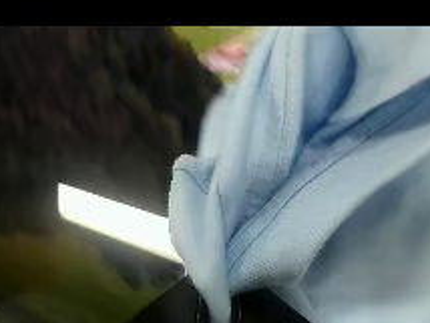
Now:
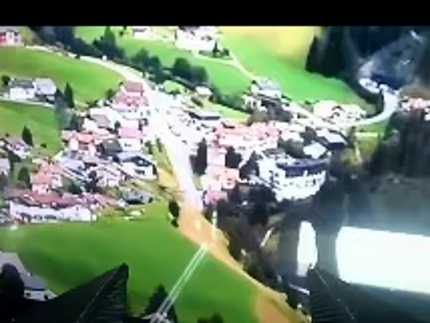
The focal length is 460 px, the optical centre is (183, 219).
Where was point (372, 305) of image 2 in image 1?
on the gripper
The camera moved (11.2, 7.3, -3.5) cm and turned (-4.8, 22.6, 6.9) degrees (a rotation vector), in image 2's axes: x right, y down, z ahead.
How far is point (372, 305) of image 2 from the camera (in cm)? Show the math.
In image 1: it moves with the camera, so can't triangulate
Depth by eye ≈ 13.7 cm
